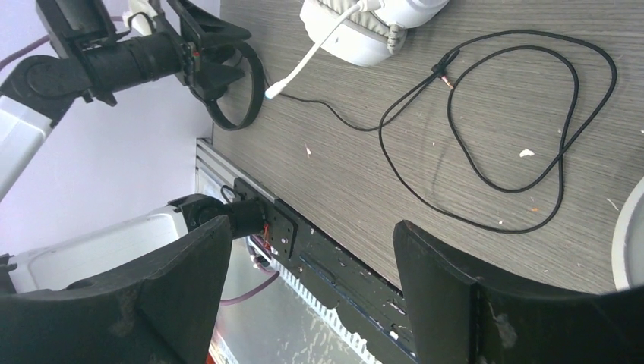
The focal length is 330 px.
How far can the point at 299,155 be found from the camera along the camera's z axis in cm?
49.3

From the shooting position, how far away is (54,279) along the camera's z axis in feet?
1.25

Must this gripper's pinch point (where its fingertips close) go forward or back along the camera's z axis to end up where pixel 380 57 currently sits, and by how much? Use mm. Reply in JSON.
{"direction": "forward", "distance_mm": 151}

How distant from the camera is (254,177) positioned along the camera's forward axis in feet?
2.00

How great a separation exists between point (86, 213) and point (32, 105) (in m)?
0.42

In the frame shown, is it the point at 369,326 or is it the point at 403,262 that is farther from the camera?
the point at 369,326

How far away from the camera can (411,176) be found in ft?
1.15

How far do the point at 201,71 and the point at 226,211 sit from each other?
0.714ft

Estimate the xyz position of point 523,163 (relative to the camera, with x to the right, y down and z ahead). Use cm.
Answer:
(16.8, -1.9, 26.6)

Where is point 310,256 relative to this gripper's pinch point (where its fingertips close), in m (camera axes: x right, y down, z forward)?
(-0.009, 0.090, 0.354)

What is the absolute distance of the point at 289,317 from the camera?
57.7cm

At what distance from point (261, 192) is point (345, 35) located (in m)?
0.36

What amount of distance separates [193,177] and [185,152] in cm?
6.8

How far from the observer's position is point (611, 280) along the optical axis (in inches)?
9.20

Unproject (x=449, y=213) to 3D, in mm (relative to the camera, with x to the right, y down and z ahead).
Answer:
(129, 27, 322)

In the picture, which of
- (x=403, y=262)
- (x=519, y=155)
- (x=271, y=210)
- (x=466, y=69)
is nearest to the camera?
(x=403, y=262)

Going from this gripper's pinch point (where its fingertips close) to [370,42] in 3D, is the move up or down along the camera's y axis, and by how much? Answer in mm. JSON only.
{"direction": "up", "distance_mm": 142}

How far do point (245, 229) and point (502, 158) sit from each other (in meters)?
0.39

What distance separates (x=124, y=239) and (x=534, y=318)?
1.569ft

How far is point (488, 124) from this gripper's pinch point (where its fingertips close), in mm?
213

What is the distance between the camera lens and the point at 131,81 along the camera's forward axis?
1.373 feet

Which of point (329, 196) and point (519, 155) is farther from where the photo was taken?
point (329, 196)

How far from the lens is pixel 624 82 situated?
215 millimetres

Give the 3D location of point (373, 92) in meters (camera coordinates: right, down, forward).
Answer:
(0.063, -0.107, 0.373)

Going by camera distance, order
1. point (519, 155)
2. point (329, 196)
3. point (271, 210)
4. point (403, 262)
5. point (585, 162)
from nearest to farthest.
1. point (403, 262)
2. point (585, 162)
3. point (519, 155)
4. point (329, 196)
5. point (271, 210)

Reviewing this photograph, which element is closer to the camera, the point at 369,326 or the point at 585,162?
the point at 585,162

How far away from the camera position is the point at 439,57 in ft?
1.01
